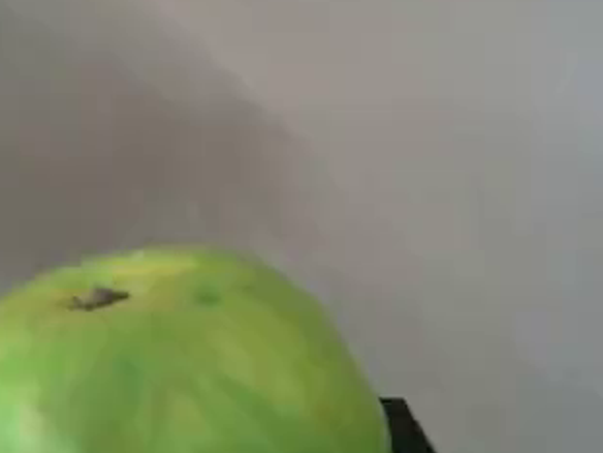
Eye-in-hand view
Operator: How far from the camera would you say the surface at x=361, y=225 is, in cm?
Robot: 23cm from the camera.
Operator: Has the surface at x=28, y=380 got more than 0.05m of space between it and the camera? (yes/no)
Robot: yes
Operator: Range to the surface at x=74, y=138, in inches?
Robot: 9in, roughly.
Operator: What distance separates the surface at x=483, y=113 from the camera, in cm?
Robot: Around 22cm.
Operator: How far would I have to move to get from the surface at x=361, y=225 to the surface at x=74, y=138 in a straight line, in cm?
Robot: Just about 9cm.
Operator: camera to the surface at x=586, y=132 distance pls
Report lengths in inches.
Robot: 9in from the camera.
